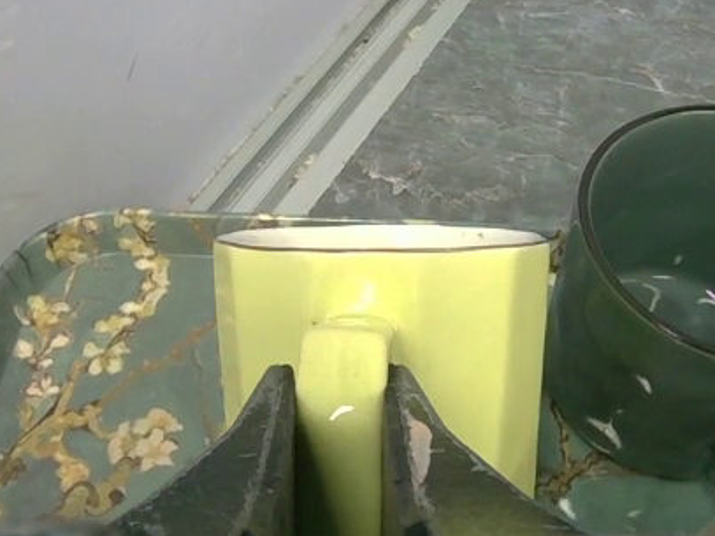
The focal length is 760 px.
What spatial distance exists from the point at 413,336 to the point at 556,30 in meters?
0.286

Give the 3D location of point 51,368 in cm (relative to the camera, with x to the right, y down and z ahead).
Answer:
(-11.8, 3.9, 29.0)

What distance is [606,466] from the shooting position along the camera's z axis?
255 mm

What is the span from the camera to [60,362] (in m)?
0.291

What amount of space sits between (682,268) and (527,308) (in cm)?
14.0

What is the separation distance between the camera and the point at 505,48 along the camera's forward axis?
0.383 m

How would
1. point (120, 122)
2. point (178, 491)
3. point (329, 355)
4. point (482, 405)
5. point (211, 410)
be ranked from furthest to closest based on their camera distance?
point (120, 122)
point (211, 410)
point (482, 405)
point (329, 355)
point (178, 491)

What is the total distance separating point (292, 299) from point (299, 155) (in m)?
0.223

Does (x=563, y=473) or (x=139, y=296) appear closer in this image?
(x=563, y=473)

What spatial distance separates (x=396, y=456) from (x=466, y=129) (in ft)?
0.890

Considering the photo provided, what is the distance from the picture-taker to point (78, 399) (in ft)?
0.921

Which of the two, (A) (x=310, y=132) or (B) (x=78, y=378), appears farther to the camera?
(A) (x=310, y=132)

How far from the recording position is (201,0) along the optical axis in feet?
1.131

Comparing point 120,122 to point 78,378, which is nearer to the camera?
point 78,378

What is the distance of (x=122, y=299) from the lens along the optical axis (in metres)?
0.306

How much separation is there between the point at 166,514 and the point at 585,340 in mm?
165

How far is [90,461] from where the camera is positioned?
266mm

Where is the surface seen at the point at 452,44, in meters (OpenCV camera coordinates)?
(0.048, -0.112, 0.386)

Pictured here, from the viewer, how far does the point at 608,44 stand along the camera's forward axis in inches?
14.97

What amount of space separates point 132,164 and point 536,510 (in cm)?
30.1

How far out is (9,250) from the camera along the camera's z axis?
301 millimetres

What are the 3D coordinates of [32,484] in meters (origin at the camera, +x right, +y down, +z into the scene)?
(-0.114, 0.076, 0.263)

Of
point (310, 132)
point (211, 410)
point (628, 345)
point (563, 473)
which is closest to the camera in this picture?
point (628, 345)
